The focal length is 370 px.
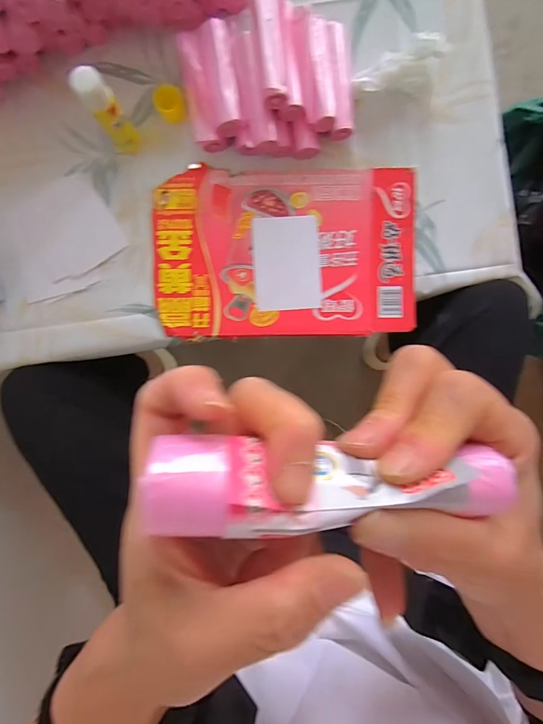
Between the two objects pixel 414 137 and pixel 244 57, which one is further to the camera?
pixel 414 137

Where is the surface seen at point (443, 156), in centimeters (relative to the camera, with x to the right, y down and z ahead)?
(20.9, -25.0, 44.7)

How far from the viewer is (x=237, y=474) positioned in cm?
11.4

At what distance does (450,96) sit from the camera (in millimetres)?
441

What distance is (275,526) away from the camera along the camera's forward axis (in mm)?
112

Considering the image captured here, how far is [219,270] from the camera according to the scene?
0.455 m

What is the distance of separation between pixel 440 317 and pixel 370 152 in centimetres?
21.9

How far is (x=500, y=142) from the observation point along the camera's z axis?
1.471ft

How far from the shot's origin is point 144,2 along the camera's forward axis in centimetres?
38.7

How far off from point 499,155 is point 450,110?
0.080 m

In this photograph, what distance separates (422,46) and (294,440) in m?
0.498

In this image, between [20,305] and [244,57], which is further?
[20,305]

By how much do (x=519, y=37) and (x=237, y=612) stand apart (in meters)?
1.219

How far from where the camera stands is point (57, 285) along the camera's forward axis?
46.2 cm

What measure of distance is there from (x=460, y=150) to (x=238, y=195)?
0.896ft

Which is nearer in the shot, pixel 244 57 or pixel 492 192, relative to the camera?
pixel 244 57

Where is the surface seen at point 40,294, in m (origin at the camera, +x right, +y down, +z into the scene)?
(-0.289, -0.084, 0.460)

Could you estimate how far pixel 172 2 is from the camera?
402 millimetres

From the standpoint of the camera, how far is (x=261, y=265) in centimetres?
45.5

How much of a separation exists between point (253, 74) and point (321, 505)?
0.465m

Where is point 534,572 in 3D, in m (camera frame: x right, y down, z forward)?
(0.111, 0.089, 0.156)
